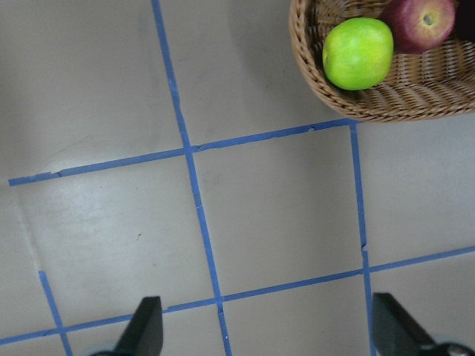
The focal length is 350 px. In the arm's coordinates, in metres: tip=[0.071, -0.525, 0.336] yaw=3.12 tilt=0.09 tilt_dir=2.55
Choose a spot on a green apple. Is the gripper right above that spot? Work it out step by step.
Green apple: at (358, 46)
Spot straight below the gripper: (230, 181)
Error right in the picture ~ 0.143 m
Error up in the picture ~ 0.165 m
Picture right, in the arm's axes = (cos(yaw), sin(yaw)) = (cos(3.12), sin(3.12)) = (-1.000, 0.022)
Picture up, in the arm's axes = (-sin(yaw), cos(yaw)) = (-0.022, -1.000)
Move = error right * picture right + error up * picture up = 0.143 * (-1.000, 0.022) + 0.165 * (-0.022, -1.000) = (-0.147, -0.162) m
Goal = tip + move = (0.071, -0.525) + (-0.147, -0.162) = (-0.076, -0.687) m
Length of the move = sqrt((-0.147)**2 + (-0.162)**2) = 0.219 m
Lined up (within 0.02 m)? 0.219 >= 0.02, so no
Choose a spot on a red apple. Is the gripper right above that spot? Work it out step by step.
Red apple: at (421, 24)
Spot straight below the gripper: (230, 181)
Error right in the picture ~ 0.219 m
Error up in the picture ~ 0.191 m
Picture right, in the arm's axes = (cos(yaw), sin(yaw)) = (cos(3.12), sin(3.12)) = (-1.000, 0.022)
Picture up, in the arm's axes = (-sin(yaw), cos(yaw)) = (-0.022, -1.000)
Move = error right * picture right + error up * picture up = 0.219 * (-1.000, 0.022) + 0.191 * (-0.022, -1.000) = (-0.223, -0.186) m
Goal = tip + move = (0.071, -0.525) + (-0.223, -0.186) = (-0.152, -0.711) m
Length of the move = sqrt((-0.223)**2 + (-0.186)**2) = 0.290 m
Lined up (within 0.02 m)? 0.290 >= 0.02, so no
